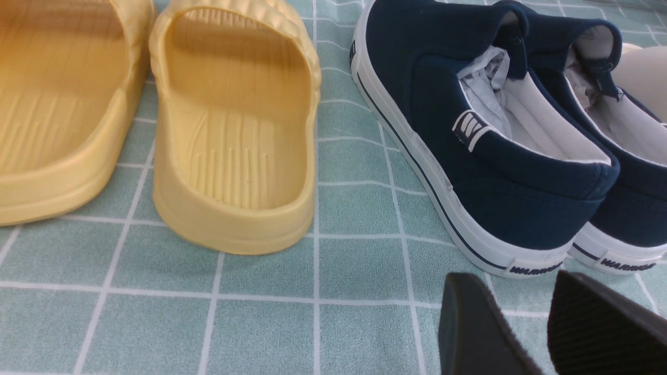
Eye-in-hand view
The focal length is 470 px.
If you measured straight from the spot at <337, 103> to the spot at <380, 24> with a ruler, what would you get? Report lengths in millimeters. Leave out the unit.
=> 67
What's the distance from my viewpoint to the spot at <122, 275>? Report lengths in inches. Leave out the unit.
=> 10.0
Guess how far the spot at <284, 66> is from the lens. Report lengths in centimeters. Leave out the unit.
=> 36.7
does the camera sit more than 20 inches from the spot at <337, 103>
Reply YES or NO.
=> NO
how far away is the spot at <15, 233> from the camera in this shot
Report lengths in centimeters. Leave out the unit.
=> 25.7
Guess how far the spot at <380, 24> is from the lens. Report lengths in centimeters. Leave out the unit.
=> 34.8
